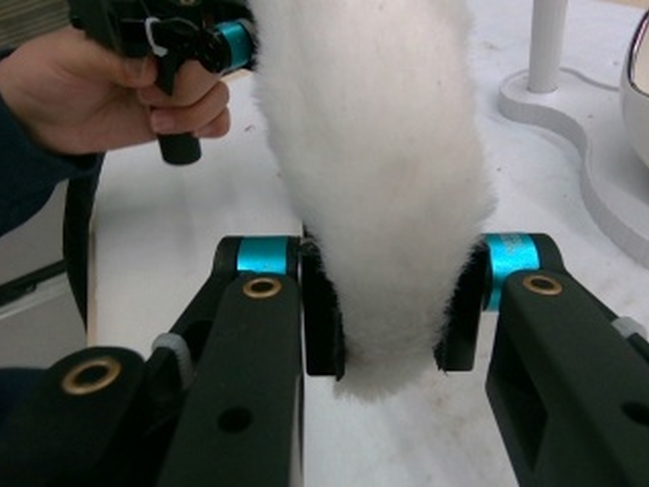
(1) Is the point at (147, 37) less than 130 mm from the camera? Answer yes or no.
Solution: No
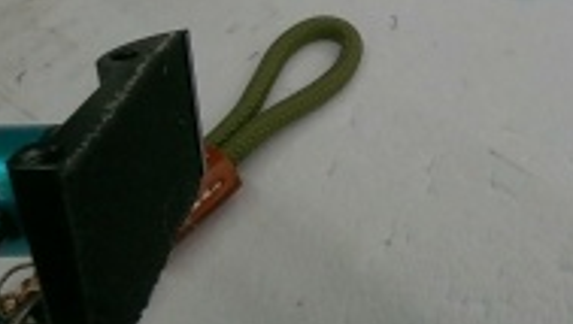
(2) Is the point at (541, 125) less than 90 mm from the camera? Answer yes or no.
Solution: No
